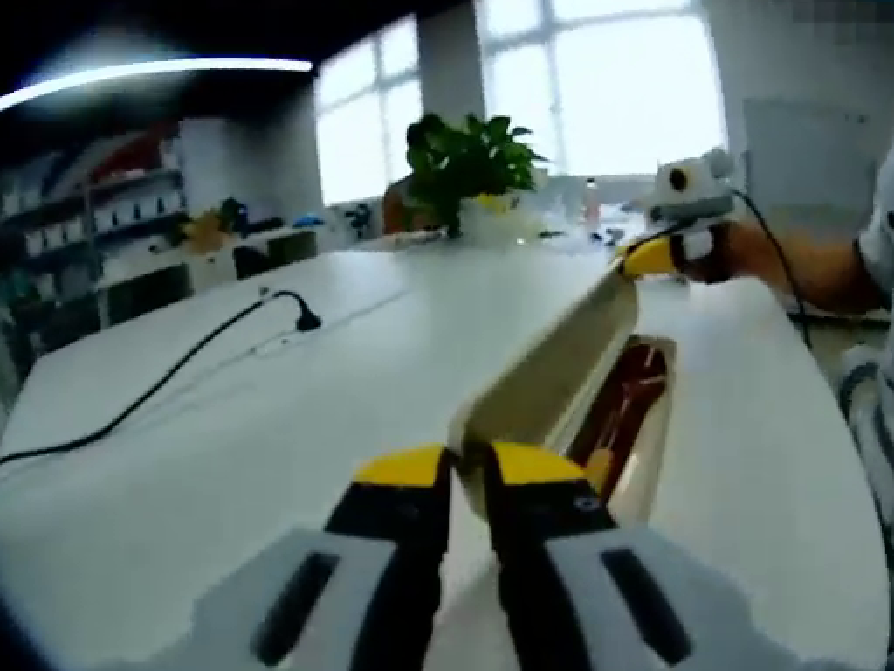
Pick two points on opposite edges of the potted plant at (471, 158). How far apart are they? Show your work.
True span ≈ 37.1 cm
Edges: (410, 194), (524, 128)
Span in pixels = sqrt((524 - 410)^2 + (194 - 128)^2) = 132 px
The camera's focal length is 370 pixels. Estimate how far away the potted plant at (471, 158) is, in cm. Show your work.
Distance from the camera = focal length * true span / span in pixels = 370 * 37.1 / 132 = 104.0 cm
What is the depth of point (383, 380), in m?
0.324
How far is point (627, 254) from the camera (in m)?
0.287
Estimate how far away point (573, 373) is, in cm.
18.1
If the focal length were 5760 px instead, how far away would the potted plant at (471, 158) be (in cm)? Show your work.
Distance from the camera = focal length * true span / span in pixels = 5760 * 37.1 / 132 = 1618.9 cm
